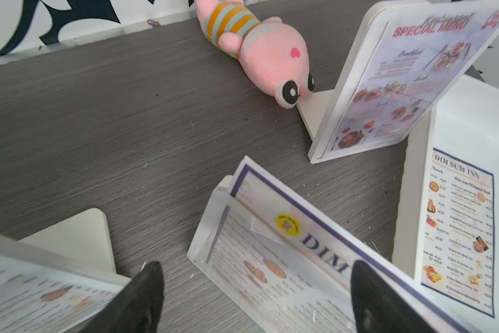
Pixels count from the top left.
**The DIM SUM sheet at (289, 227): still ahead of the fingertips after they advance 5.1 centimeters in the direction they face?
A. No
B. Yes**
A

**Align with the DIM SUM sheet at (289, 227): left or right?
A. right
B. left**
A

